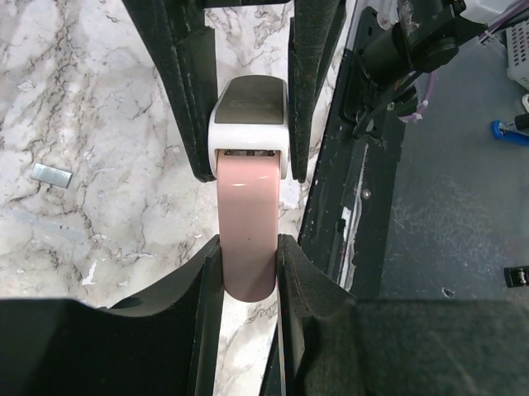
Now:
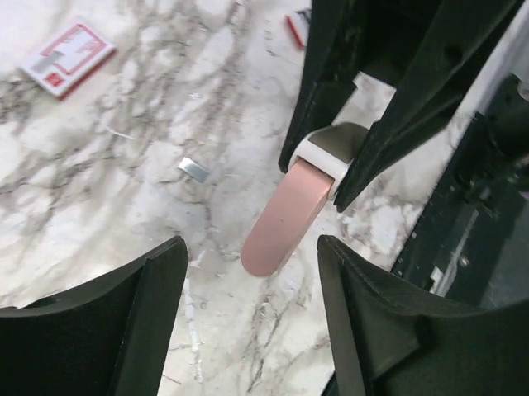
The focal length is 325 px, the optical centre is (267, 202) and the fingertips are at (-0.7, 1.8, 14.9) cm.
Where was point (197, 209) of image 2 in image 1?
[72, 219]
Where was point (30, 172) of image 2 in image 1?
out of view
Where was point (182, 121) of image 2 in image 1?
[17, 121]
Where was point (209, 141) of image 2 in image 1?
[62, 137]
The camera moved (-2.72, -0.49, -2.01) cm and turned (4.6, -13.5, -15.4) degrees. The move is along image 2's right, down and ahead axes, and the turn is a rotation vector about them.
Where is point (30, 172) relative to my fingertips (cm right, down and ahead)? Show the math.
In image 1: out of view, so can't triangulate
Estimated depth ≈ 26.1 cm
Right of the camera ≈ -19.3 cm
Down from the camera ≈ -2.4 cm
Offset = (right, down, depth) - fingertips = (-19.3, -2.4, 26.1) - (-0.7, 1.8, 14.9) = (-18.6, -4.2, 11.2) cm
Would closing now pinch that exact spot? no
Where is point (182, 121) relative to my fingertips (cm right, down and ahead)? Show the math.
In image 1: (17, 121)
Lens distortion: small
Without the rotation = (17, 121) rotated by (-4.6, 13.5, 15.4) degrees = (146, 112)
Parallax in x = 146 - 182 = -36 px
Pixels from centre = 146 - 267 = -121 px
Depth = (focal length · move right - pixels from centre · move ahead) / parallax = (325 · (-2.72) - (-121) · (-2.01)) / (-36) = (-884 - 243.21) / (-36) = -1127.21 / (-36) = 31.3 cm
Right of the camera = (x - centre x) · depth / focal length = (182 - 267) · 31.3 / 325 = -8.2 cm
Down from the camera = (y - centre y) · depth / focal length = (121 - 202) · 31.3 / 325 = -7.8 cm
Offset = (right, down, depth) - fingertips = (-8.2, -7.8, 31.3) - (-0.7, 1.8, 14.9) = (-7.5, -9.6, 16.4) cm
Would closing now pinch that exact spot? no
